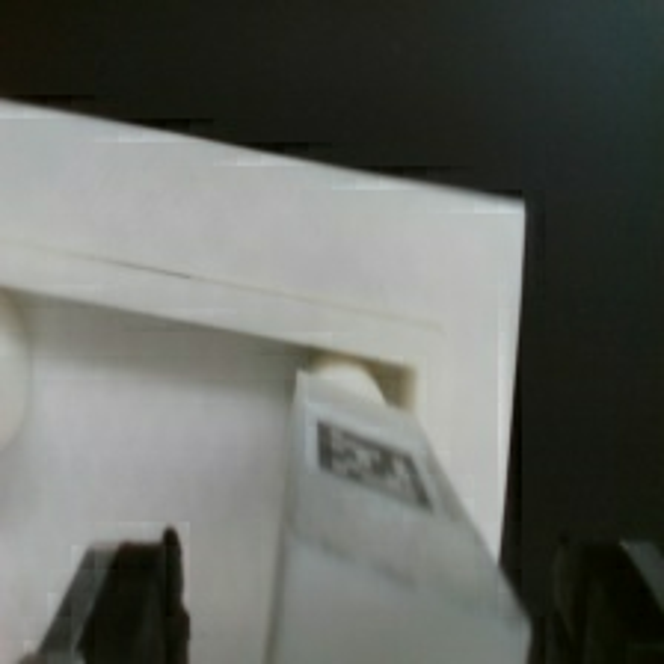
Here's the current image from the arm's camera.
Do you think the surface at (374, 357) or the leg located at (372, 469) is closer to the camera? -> the leg located at (372, 469)
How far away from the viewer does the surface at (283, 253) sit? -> ~12.4 cm
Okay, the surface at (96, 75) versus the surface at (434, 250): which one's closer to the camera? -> the surface at (434, 250)
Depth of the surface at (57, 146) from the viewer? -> ~12.1 cm
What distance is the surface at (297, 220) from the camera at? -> ~12.4 cm
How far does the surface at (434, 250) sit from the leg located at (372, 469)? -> ~5.2 cm
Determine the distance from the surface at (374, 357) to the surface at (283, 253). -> ~2.9 cm
